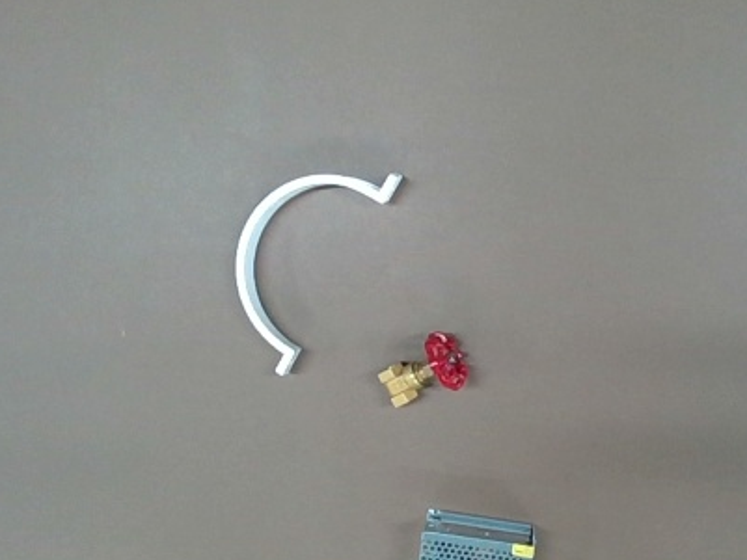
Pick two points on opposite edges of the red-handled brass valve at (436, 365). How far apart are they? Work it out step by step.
True span ≈ 7.2 cm
Opposite edges: (388, 389), (462, 353)
Span in pixels = √((462 − 388)² + (389 − 353)²) = 82 px
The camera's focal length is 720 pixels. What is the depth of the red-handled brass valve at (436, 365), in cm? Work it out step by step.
Depth = focal length × true span ÷ span in pixels = 720 × 7.2 ÷ 82 = 63.2 cm
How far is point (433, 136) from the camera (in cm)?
61.2
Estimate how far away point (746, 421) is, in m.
0.638
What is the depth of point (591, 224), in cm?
61.8
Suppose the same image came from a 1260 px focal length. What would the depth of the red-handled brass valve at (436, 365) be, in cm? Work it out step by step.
Depth = focal length × true span ÷ span in pixels = 1260 × 7.2 ÷ 82 = 110.6 cm
